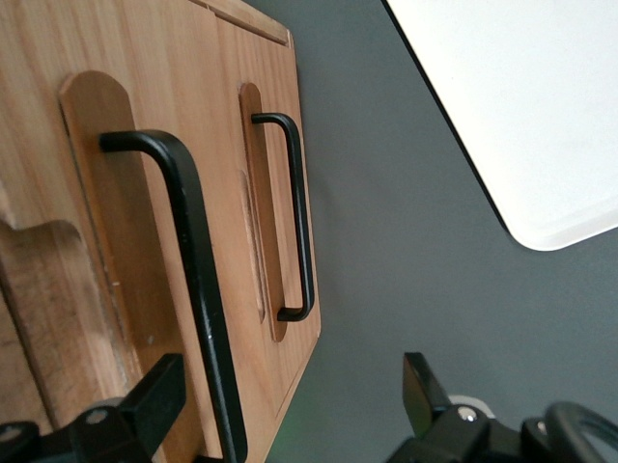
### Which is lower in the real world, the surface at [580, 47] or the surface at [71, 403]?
It's the surface at [580, 47].

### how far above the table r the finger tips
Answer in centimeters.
I'd estimate 26.4 cm.

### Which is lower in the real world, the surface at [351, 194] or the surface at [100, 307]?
It's the surface at [351, 194].

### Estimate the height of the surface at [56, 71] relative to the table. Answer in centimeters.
It's 28.4 cm up.

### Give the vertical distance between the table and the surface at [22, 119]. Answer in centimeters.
It's 30.0 cm up.

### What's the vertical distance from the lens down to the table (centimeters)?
It's 38.5 cm up.

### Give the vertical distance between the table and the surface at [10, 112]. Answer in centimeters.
Its height is 30.2 cm.

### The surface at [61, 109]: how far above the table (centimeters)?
Its height is 28.6 cm.

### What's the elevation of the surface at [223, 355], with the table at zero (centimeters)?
It's 27.0 cm up.

